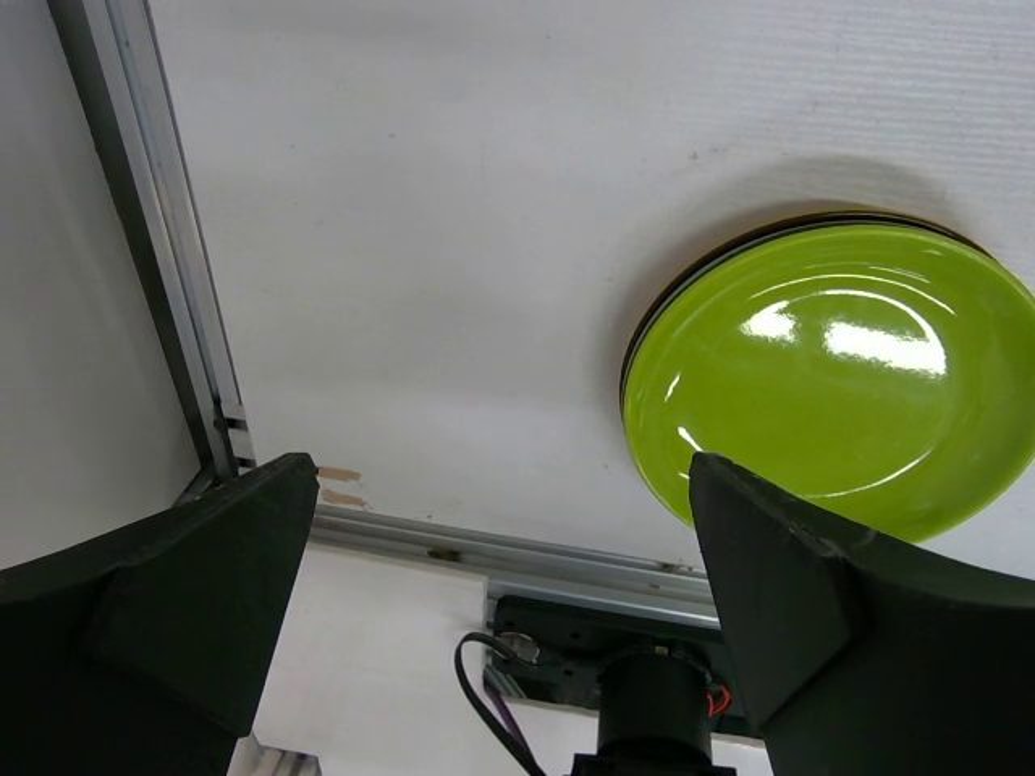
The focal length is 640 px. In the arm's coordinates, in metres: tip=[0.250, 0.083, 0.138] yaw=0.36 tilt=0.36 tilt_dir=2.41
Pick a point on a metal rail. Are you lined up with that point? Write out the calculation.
Metal rail: pixel (162, 243)
Spot straight below the gripper: (560, 271)
Error right in the picture: about -0.214 m
Error up in the picture: about -0.014 m, after correcting for the viewing angle (in raw pixels, the point is above the landing spot)
Picture right, in the arm's axes = (cos(yaw), sin(yaw)) = (cos(0.36), sin(0.36)) = (0.936, 0.352)
Picture up, in the arm's axes = (-sin(yaw), cos(yaw)) = (-0.352, 0.936)
Move = error right * picture right + error up * picture up = -0.214 * (0.936, 0.352) + (-0.014) * (-0.352, 0.936) = (-0.195, -0.088) m
Target = tip + move = (0.250, 0.083) + (-0.195, -0.088) = (0.055, -0.005) m
Length of the move = sqrt((-0.195)^2 + (-0.088)^2) = 0.214 m
Lined up (within 0.02 m)? 0.214 >= 0.02, so no
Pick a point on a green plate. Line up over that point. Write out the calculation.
Green plate: pixel (833, 396)
Spot straight below the gripper: (560, 271)
Error right in the picture: about 0.114 m
Error up in the picture: about -0.044 m
Picture right, in the arm's axes = (cos(yaw), sin(yaw)) = (cos(0.36), sin(0.36)) = (0.936, 0.352)
Picture up, in the arm's axes = (-sin(yaw), cos(yaw)) = (-0.352, 0.936)
Move = error right * picture right + error up * picture up = 0.114 * (0.936, 0.352) + (-0.044) * (-0.352, 0.936) = (0.122, -0.001) m
Target = tip + move = (0.250, 0.083) + (0.122, -0.001) = (0.372, 0.082) m
Length of the move = sqrt(0.122^2 + (-0.001)^2) = 0.122 m
Lined up before moving (within 0.02 m)? 0.122 >= 0.02, so no
